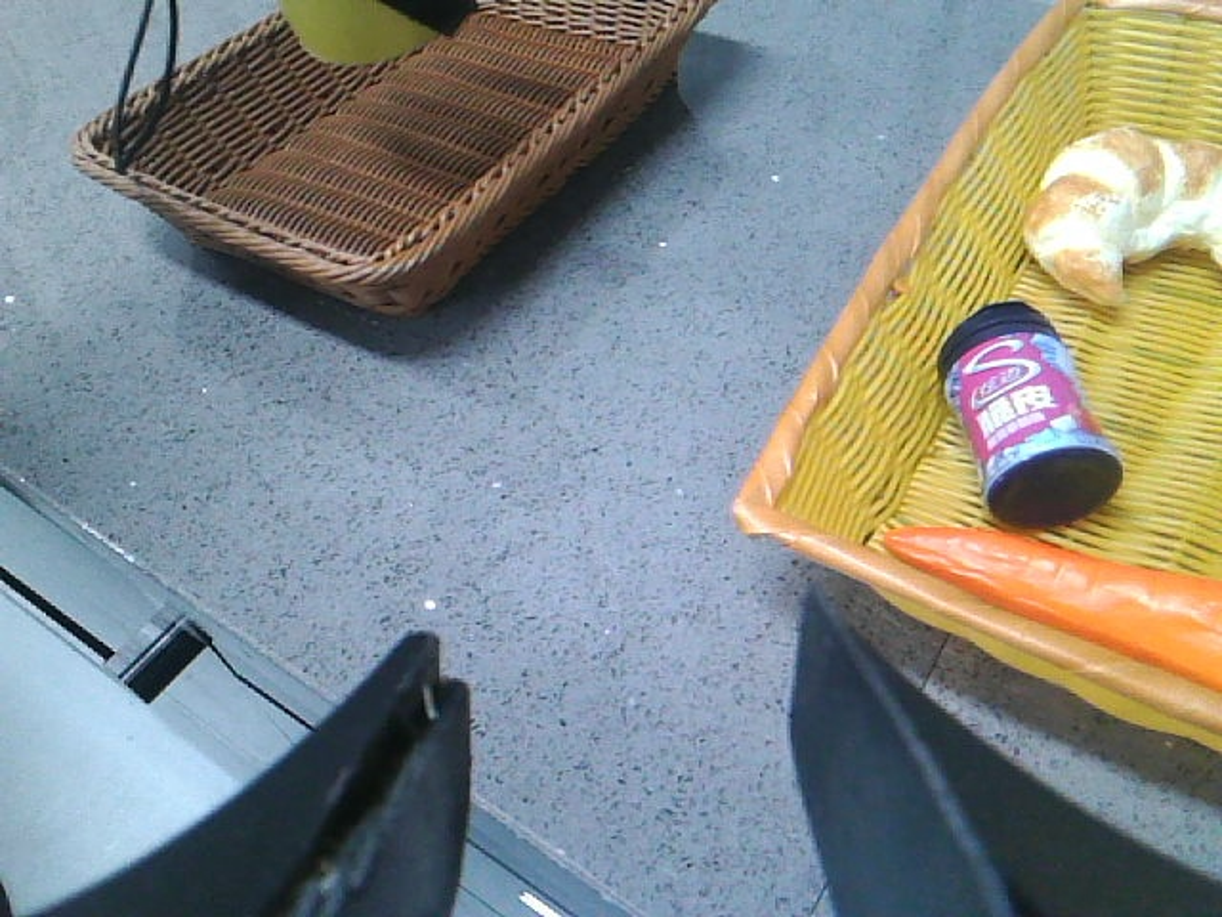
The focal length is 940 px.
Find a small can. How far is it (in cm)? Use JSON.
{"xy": [1051, 467], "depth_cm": 33.3}
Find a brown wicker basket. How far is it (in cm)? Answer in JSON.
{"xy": [367, 182], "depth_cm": 55.3}
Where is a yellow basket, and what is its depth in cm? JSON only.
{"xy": [867, 457], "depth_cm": 36.2}
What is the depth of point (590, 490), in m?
0.408
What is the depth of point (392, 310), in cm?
48.0
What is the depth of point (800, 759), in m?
0.110
